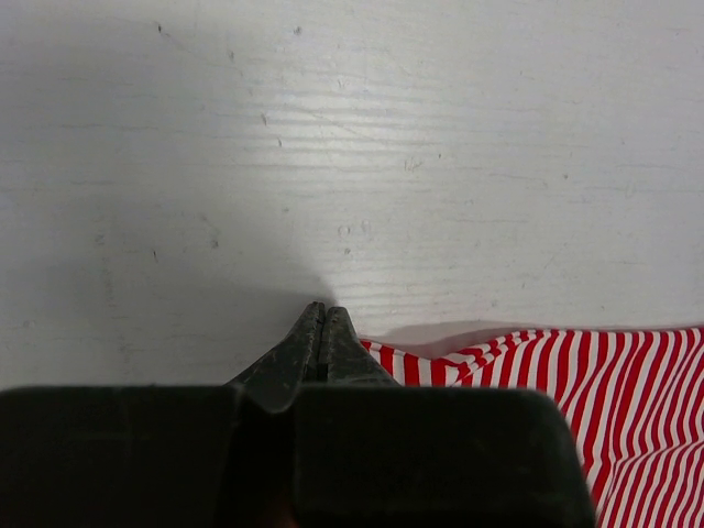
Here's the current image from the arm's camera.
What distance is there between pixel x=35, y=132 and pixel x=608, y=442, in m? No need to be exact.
Around 0.27 meters
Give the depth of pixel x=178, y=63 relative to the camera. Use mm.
Around 117 millimeters
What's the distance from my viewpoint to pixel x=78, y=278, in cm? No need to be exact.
Around 13 centimeters
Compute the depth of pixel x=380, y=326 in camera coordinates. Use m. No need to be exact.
Around 0.16 meters
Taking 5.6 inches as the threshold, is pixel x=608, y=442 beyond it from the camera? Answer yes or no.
Yes
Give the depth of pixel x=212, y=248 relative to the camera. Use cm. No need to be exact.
Around 13 centimeters
